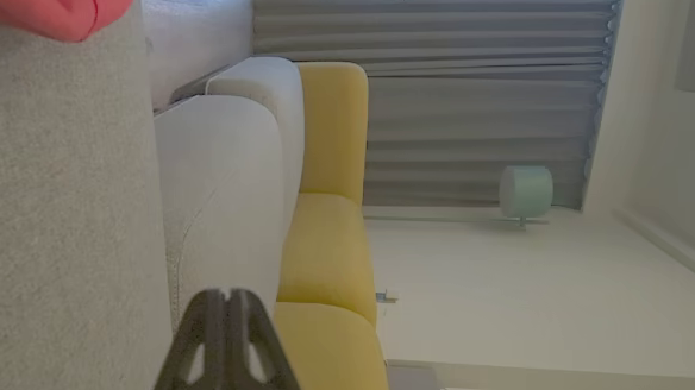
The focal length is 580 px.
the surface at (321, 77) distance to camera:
9.4 ft
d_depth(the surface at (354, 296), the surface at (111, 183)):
5.3 ft
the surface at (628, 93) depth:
12.4 ft
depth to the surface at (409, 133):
12.6 ft
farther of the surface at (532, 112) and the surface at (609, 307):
the surface at (532, 112)
